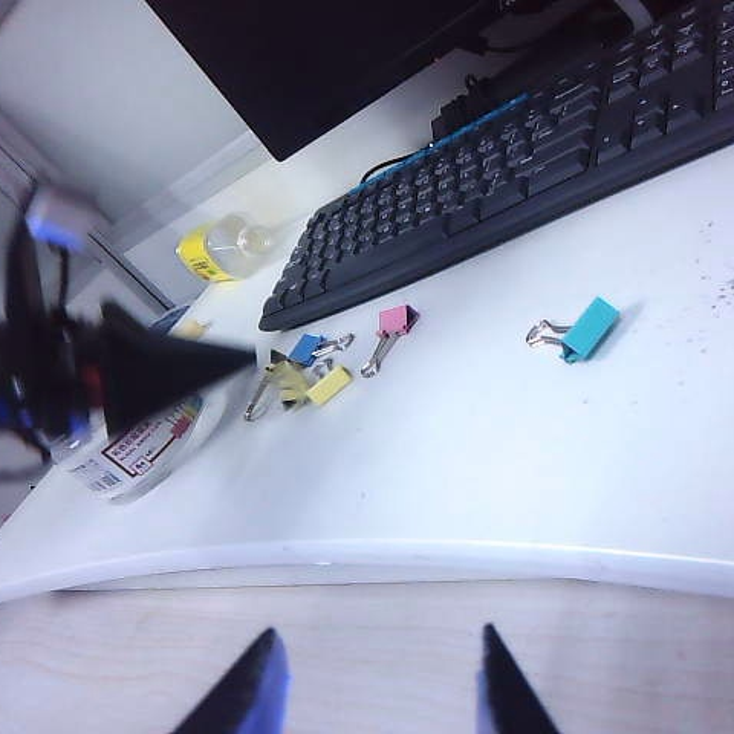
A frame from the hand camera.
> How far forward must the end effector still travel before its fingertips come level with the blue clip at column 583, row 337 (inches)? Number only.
7.2
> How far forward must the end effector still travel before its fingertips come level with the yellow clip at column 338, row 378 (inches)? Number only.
11.0
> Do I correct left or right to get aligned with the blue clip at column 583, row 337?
right
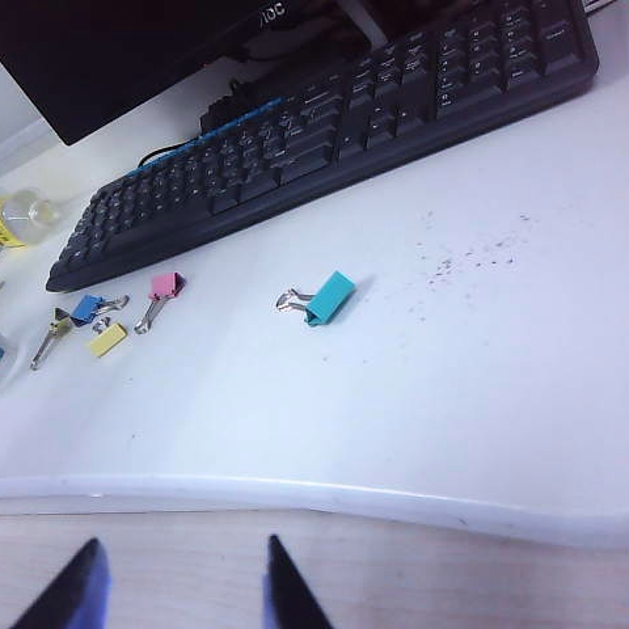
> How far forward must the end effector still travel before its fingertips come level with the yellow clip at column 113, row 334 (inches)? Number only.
10.7
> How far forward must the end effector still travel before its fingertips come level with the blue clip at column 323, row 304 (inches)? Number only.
7.2
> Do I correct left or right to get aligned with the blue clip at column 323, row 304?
right
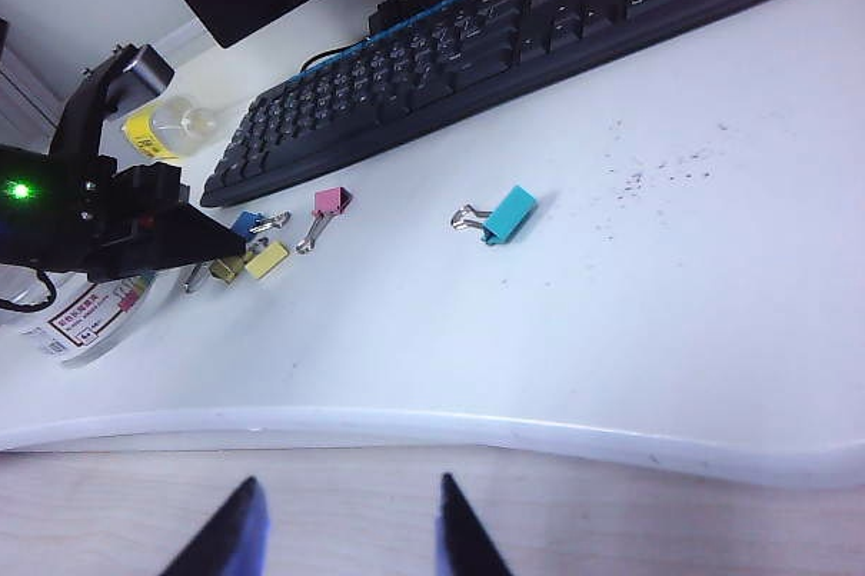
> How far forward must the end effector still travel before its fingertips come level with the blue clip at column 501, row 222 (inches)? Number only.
7.2
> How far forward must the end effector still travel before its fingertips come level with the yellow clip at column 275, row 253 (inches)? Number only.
10.8
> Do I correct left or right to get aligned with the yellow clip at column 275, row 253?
left
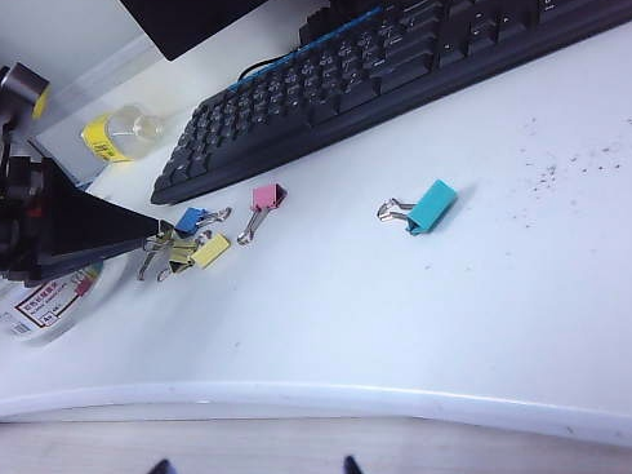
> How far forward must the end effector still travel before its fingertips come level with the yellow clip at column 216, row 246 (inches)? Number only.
11.0
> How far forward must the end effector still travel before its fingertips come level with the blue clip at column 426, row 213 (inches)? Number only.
7.2
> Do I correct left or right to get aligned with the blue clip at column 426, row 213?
right
